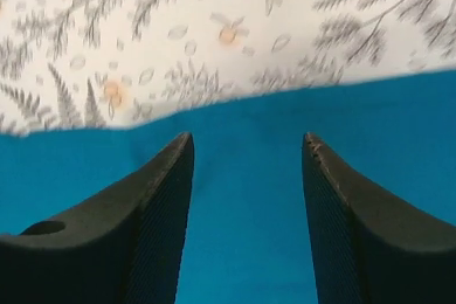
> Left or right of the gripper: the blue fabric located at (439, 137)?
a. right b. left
a. right
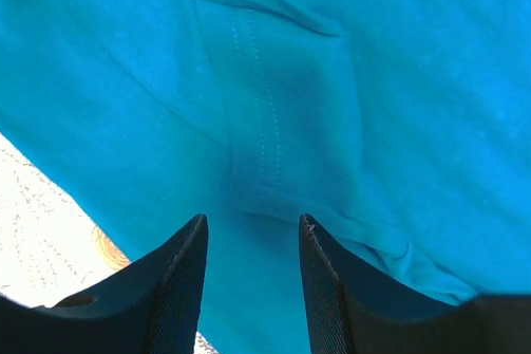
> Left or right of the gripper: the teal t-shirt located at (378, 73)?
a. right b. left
a. right
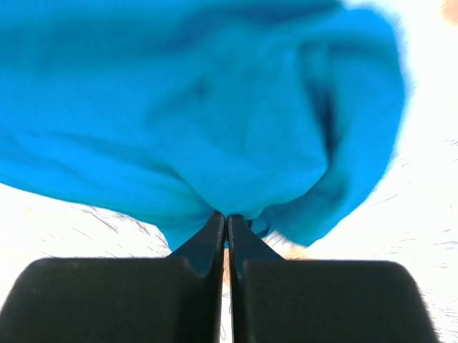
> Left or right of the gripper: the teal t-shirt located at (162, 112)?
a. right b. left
b. left
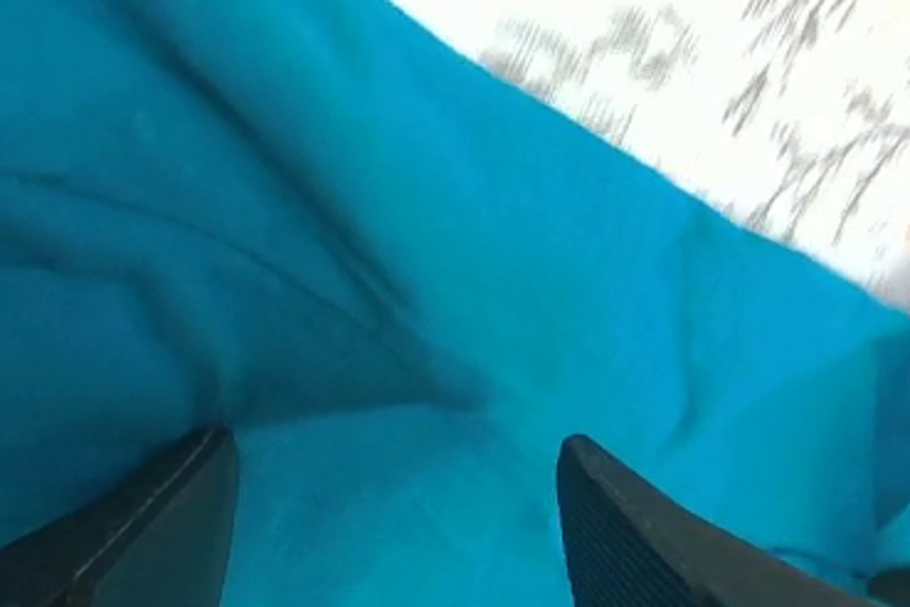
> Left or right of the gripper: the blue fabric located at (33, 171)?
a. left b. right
a. left
